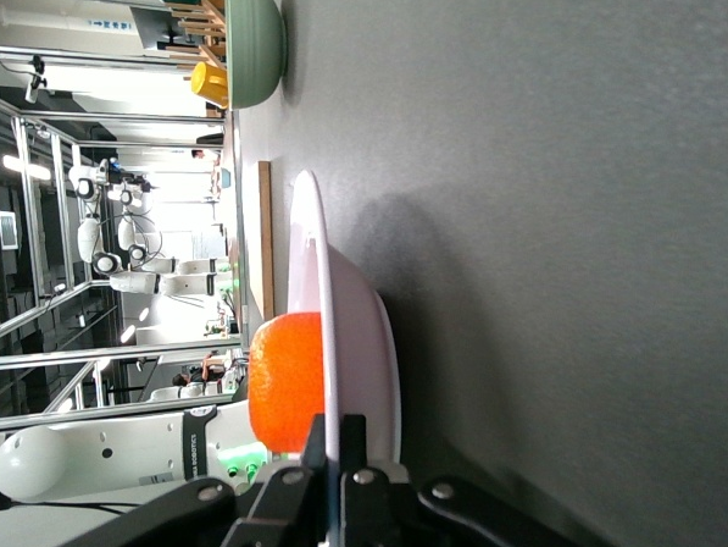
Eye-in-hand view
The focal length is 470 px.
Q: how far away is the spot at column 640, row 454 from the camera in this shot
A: 9 centimeters.
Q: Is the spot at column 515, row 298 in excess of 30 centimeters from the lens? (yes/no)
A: No.
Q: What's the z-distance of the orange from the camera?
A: 19 centimeters.
